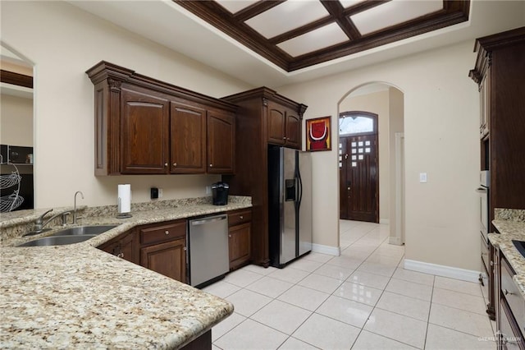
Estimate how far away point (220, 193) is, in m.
3.365
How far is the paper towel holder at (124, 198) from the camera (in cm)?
250.6
